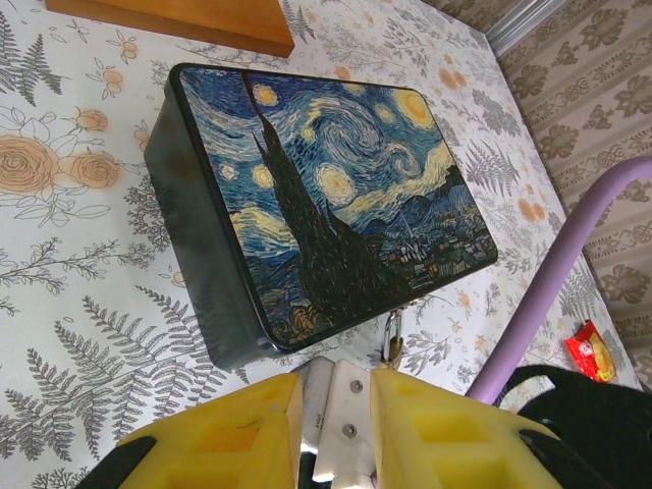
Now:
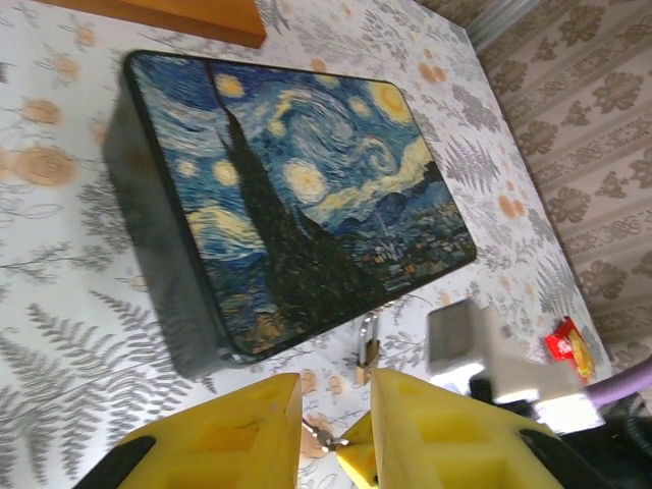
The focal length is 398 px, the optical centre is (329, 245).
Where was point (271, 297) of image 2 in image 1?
[305, 293]
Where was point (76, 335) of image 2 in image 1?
[124, 326]
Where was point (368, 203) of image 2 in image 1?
[393, 205]
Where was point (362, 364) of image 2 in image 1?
[386, 360]
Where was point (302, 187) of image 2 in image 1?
[332, 190]
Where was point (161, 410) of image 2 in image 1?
[199, 397]
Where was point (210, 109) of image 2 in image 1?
[248, 117]
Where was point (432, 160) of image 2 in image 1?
[454, 164]
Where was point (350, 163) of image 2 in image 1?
[377, 167]
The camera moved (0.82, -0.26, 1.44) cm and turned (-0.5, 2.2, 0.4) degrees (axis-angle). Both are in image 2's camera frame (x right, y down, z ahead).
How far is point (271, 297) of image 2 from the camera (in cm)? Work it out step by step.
Match in image 1: (305, 293)
Lens distortion: small
Corrected for the turn = (305, 293) rotated by (0.5, -2.2, -0.4) degrees = (290, 290)
Disparity in x = 290 − 271 = 19 px
Pixels from centre = 290 − 329 = -39 px
Depth = (focal length × move right − pixels from centre × move ahead) / disparity = (398 × 0.82 − (-39) × 1.44) / 19 = (326.36 − (-56.16)) / 19 = 382.52 / 19 = 20.1 cm
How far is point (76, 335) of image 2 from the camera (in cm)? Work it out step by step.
Match in image 1: (124, 326)
Lens distortion: small
Corrected for the turn = (124, 326) rotated by (0.5, -2.2, -0.4) degrees = (105, 326)
Disparity in x = 105 − 76 = 29 px
Pixels from centre = 105 − 329 = -224 px
Depth = (focal length × move right − pixels from centre × move ahead) / disparity = (398 × 0.82 − (-224) × 1.44) / 29 = (326.36 − (-322.56)) / 29 = 648.92 / 29 = 22.4 cm
